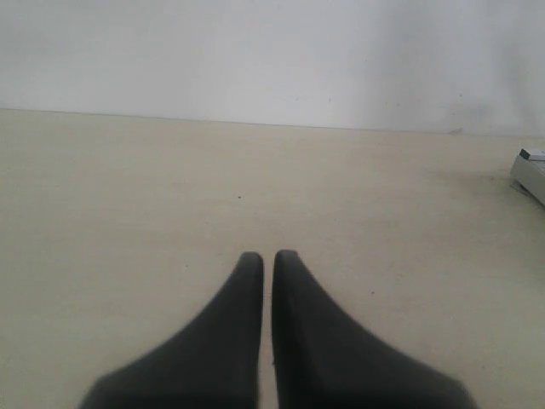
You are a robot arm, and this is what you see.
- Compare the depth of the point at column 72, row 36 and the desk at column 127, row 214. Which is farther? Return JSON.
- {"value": "point at column 72, row 36"}
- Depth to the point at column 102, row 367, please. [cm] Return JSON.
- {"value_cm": 29.3}
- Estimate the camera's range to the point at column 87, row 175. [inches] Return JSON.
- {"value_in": 20.0}
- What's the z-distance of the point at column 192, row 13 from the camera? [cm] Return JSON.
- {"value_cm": 58.7}
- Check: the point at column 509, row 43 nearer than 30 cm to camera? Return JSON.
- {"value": false}
